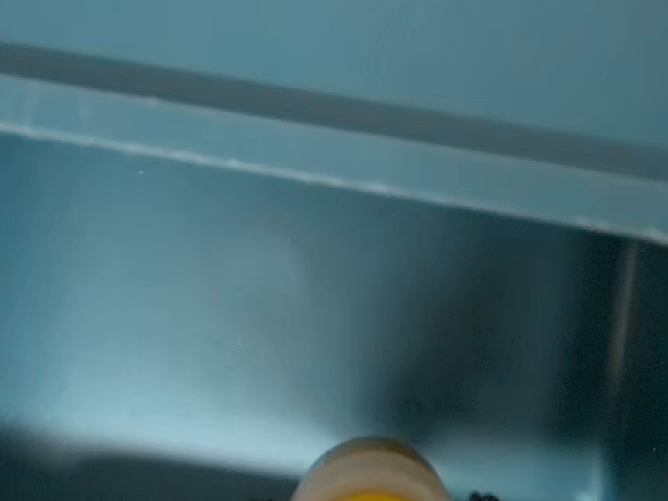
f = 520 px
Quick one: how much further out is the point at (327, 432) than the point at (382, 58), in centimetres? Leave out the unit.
7.1
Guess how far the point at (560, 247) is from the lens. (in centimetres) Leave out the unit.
12.3
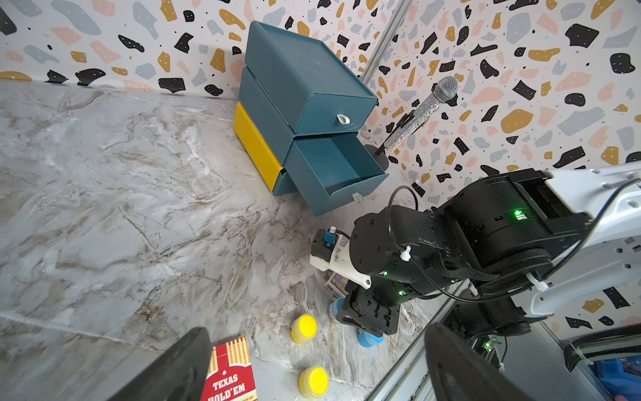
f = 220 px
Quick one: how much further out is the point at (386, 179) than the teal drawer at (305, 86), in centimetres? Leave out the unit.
39.4
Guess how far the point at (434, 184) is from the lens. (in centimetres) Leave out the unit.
79.0
